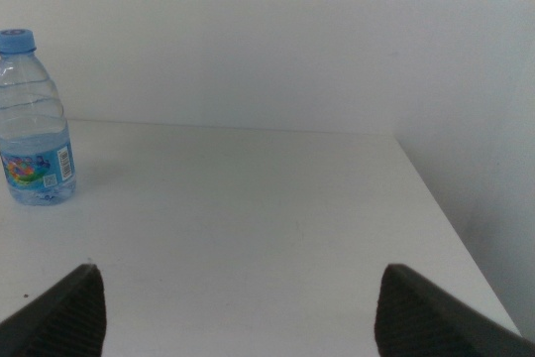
* **camera-to-bottle at column 30, row 120 distance:** 403 millimetres
* **the bottle at column 30, row 120 left or right of hand:** left
